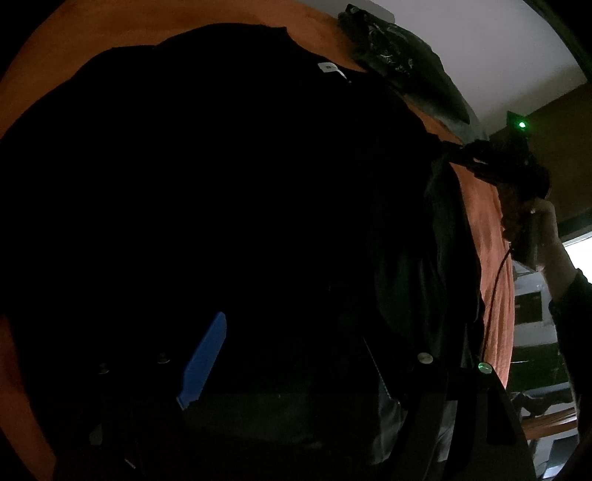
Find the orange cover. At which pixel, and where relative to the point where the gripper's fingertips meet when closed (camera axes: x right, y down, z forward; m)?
(488, 229), offset (0.402, -0.074, 0.213)

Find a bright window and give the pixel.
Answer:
(577,252)

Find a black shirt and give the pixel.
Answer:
(221,184)

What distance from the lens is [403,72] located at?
0.830ft

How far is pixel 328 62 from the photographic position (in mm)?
201

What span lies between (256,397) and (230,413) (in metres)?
0.022

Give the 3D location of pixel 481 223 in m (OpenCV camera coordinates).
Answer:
(0.366, -0.050, 0.331)

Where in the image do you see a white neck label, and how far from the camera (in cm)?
(328,68), 19.8 cm

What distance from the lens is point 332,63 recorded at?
20.1cm

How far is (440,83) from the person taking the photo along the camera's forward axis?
26.5 centimetres

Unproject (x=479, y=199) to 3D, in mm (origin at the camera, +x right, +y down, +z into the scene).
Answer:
(383, -102, 348)

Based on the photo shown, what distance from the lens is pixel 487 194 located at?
0.384 metres

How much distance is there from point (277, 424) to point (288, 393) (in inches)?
1.07

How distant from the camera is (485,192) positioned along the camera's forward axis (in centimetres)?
37.9

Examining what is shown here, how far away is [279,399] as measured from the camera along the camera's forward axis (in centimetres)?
13.6

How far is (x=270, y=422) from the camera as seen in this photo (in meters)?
0.128
